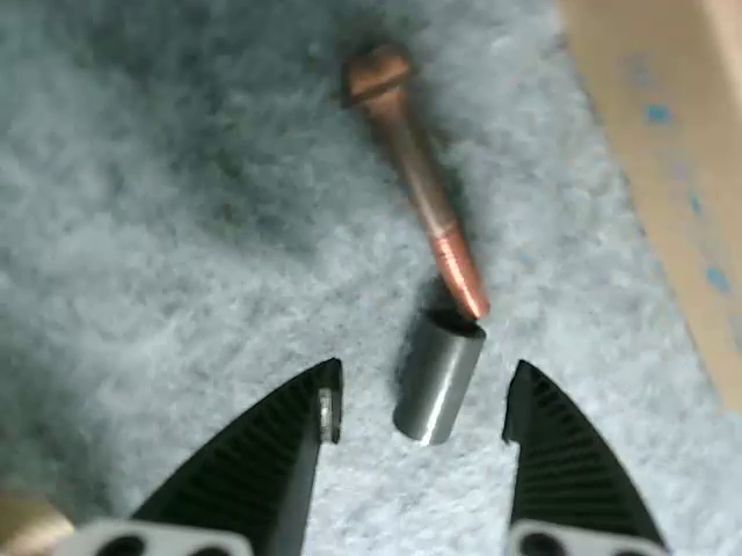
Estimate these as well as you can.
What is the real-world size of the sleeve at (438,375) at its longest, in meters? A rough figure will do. Around 0.04 m, longest side.
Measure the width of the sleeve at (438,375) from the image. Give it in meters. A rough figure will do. It's about 0.02 m across.
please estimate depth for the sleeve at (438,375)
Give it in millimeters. It's about 146 mm away.
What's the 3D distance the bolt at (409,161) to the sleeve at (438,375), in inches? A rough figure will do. Around 2 in.
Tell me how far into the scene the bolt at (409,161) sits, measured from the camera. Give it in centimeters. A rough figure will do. 13 cm or so.
